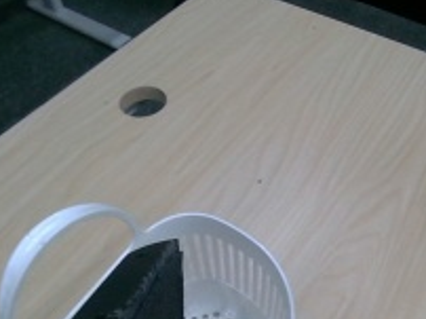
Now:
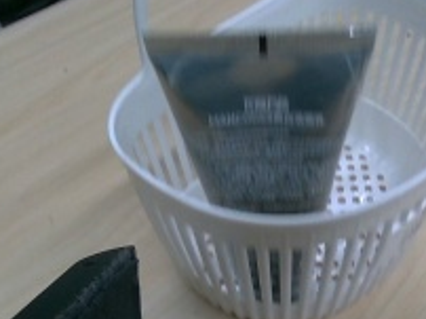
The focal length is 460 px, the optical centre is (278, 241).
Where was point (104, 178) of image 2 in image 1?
out of view
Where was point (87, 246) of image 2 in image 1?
out of view
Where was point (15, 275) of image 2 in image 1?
out of view
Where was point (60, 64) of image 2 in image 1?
out of view
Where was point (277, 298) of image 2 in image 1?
out of view
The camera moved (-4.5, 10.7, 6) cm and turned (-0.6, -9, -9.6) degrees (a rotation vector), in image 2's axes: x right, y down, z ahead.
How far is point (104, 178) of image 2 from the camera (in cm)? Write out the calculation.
Match in image 1: out of view, so can't triangulate
Depth by eye ≈ 28.7 cm
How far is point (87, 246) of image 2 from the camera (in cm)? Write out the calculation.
Match in image 1: out of view, so can't triangulate
Depth by eye ≈ 25.9 cm
